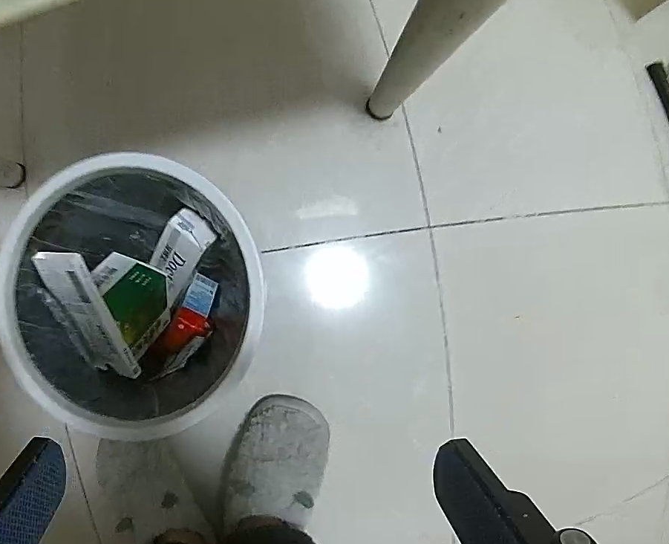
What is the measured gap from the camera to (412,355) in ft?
2.20

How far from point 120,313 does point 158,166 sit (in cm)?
15.2

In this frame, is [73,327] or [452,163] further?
[452,163]

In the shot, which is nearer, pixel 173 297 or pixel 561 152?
pixel 173 297

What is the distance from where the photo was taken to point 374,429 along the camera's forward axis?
2.164 ft

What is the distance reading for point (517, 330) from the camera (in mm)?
702

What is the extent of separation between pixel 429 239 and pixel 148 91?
1.551 ft

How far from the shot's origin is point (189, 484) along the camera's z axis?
611mm

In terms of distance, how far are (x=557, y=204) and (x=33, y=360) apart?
786 millimetres

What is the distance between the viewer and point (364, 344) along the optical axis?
0.66 m

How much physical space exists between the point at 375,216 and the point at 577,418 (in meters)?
0.52

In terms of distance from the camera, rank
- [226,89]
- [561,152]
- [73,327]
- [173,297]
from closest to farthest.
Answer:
[73,327] < [173,297] < [226,89] < [561,152]

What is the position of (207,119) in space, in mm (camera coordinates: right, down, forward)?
(-176, -225, 623)

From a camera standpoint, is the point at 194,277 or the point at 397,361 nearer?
the point at 194,277

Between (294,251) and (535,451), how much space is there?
54.1 centimetres

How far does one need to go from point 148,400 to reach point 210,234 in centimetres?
17.3

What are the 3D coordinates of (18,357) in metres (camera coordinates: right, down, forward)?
(-0.280, 0.073, 0.335)

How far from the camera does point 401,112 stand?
67.3 centimetres

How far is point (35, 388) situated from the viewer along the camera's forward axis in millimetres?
336

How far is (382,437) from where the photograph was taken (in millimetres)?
662

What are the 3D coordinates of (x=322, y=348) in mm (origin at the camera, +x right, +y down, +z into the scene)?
(-16, 108, 647)

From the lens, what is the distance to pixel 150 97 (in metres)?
0.61

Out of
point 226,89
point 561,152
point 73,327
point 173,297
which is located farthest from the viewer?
point 561,152
